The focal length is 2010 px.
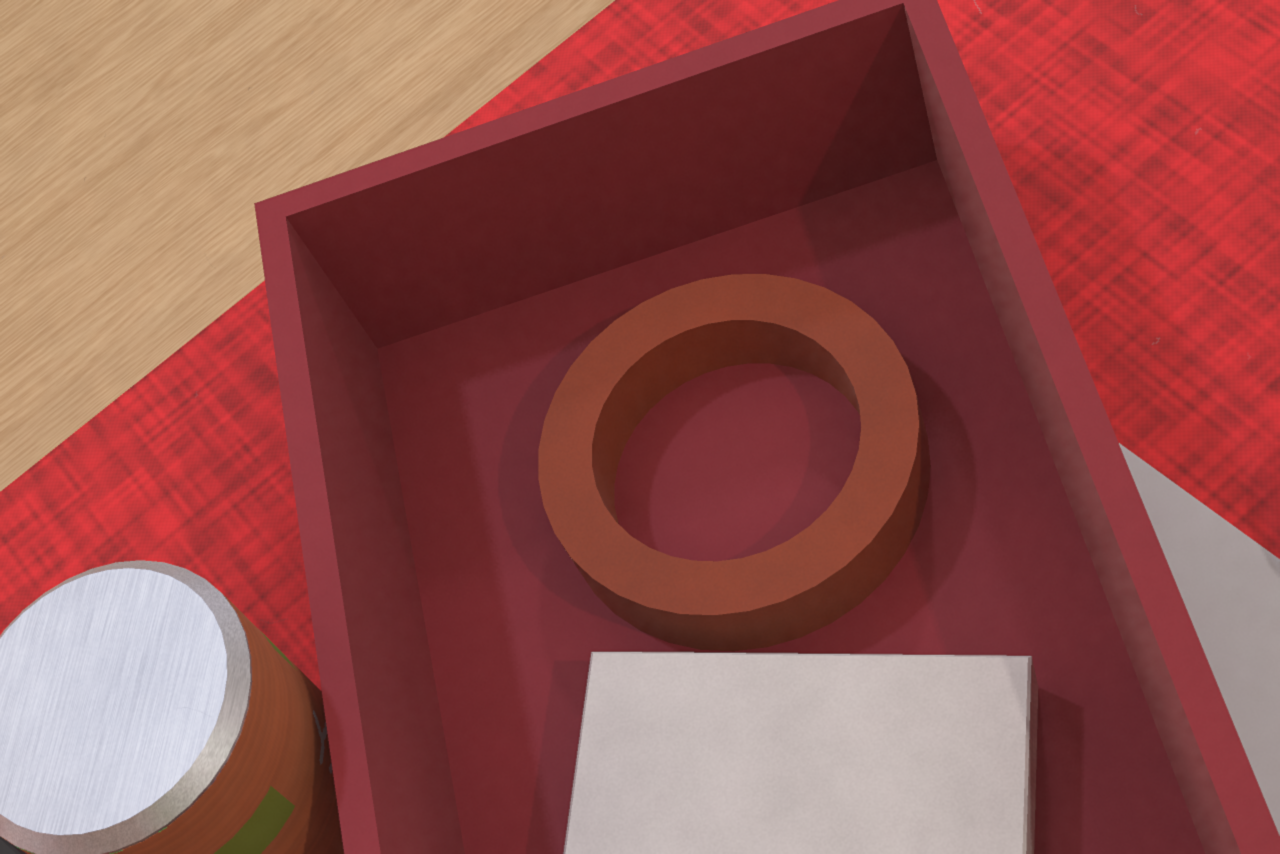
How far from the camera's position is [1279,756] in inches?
19.69

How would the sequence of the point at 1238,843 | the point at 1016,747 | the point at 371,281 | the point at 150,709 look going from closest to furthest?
the point at 1238,843, the point at 150,709, the point at 1016,747, the point at 371,281

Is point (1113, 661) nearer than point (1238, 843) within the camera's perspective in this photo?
No

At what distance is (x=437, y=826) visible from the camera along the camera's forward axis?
1.711 ft

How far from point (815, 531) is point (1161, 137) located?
6.75 inches

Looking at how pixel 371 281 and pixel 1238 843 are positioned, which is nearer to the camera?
pixel 1238 843

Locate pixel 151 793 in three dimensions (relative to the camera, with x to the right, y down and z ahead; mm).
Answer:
(-109, 82, 450)

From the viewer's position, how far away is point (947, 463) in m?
0.560

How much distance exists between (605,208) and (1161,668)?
0.745 feet

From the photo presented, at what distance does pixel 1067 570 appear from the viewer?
0.535 meters

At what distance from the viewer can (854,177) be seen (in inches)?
24.04

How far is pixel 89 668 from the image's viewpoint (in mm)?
471

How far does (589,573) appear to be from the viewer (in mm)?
544

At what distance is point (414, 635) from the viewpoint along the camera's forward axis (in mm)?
562

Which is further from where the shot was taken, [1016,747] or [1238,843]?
[1016,747]

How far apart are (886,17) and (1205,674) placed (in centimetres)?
21.1

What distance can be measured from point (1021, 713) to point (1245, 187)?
0.605 feet

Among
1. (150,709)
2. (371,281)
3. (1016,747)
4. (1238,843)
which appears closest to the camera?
(1238,843)

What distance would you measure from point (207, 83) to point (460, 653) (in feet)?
3.935

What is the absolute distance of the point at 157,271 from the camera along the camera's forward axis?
5.203 ft

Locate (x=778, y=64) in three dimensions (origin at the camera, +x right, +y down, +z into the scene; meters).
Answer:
(0.039, -0.101, 0.562)

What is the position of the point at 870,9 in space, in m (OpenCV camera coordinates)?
(0.063, -0.115, 0.554)

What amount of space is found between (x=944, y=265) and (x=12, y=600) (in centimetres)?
30.3
